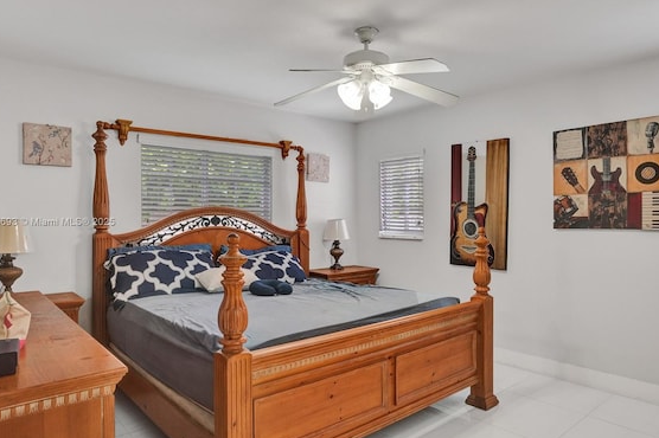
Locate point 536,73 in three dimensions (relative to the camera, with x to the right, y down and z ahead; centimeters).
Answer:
(169, -118, 366)

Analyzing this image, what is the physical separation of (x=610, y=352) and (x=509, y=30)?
252 cm

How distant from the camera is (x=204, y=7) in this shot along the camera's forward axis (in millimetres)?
2554

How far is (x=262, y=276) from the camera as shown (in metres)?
4.01

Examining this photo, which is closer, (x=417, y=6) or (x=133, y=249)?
(x=417, y=6)

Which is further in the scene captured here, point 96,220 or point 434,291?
point 434,291

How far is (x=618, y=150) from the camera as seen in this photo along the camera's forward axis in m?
3.38

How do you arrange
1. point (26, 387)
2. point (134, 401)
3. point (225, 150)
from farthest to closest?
1. point (225, 150)
2. point (134, 401)
3. point (26, 387)

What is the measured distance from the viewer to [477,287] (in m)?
3.27

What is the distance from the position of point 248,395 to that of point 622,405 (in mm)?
2778

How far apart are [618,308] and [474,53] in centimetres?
221

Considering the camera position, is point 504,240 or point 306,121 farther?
point 306,121

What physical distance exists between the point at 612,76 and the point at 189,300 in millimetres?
3599

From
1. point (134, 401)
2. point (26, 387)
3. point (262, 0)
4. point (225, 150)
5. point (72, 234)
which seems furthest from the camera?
point (225, 150)

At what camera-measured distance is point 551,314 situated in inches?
149

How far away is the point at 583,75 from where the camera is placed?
3.58m

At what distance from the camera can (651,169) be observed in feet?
10.5

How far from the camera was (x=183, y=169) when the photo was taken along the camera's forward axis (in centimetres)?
424

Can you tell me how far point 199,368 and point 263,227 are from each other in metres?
2.56

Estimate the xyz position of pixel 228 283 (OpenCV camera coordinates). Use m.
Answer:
(-0.43, 0.27, 1.93)

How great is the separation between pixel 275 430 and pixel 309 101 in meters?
3.21

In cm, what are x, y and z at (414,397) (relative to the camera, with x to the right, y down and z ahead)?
(52, 109, 274)

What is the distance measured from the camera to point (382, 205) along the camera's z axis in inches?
209
